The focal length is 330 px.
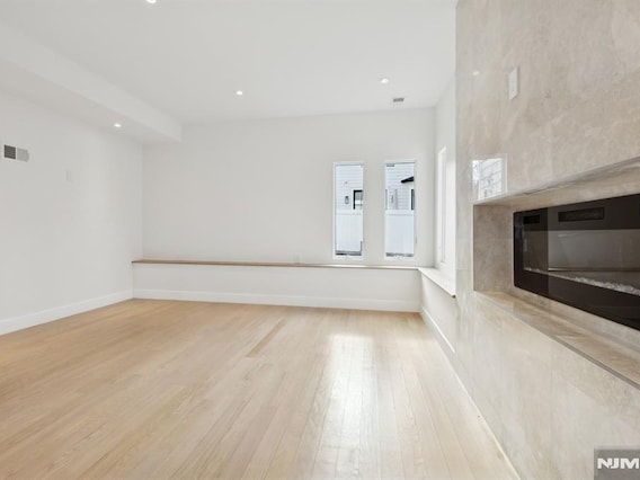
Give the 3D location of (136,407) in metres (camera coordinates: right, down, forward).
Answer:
(-1.18, 1.08, 2.06)

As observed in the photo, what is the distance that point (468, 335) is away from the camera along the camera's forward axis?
2.39 metres

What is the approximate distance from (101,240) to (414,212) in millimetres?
4846

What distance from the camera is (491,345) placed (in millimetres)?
1939

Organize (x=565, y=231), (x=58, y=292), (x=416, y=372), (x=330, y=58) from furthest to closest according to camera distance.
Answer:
(x=58, y=292), (x=330, y=58), (x=416, y=372), (x=565, y=231)

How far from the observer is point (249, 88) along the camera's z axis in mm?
4201

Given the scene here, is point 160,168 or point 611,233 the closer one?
point 611,233

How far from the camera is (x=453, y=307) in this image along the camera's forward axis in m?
2.89

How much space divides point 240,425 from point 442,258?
3.41 metres

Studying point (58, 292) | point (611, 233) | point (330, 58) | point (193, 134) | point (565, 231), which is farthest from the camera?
point (193, 134)

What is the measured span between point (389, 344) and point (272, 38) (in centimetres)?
322

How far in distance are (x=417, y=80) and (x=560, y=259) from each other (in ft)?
10.5

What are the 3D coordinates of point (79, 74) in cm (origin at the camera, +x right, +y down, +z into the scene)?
(-271, -185, 357)

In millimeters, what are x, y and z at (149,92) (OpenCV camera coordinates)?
(-2287, -1964, 4290)

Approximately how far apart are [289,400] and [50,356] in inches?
93.3

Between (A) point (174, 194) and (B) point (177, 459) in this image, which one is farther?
(A) point (174, 194)

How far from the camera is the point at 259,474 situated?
151 centimetres

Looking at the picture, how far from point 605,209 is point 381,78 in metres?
3.31

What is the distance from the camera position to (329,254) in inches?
208

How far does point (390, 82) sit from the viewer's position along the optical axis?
409 centimetres

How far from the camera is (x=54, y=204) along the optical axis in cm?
418

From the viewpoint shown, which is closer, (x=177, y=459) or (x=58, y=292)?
(x=177, y=459)

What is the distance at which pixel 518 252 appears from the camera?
2.00m
